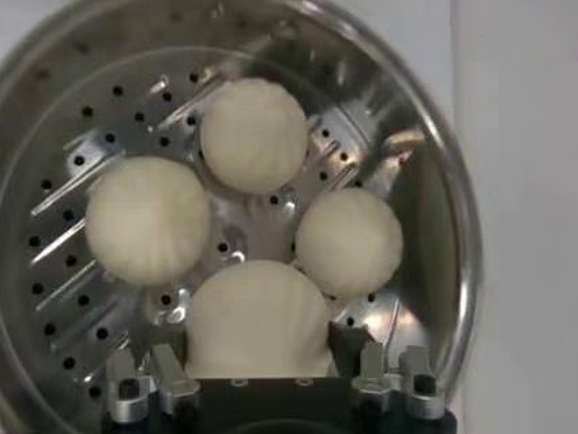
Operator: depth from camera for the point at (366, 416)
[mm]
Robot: about 152 millimetres
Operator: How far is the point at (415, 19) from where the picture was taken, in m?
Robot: about 0.606 metres
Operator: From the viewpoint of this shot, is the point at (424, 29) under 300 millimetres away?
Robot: no
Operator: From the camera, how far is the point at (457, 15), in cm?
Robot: about 63.2 centimetres
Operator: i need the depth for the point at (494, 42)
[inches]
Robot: about 22.9 inches
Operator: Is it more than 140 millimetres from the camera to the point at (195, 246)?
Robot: yes
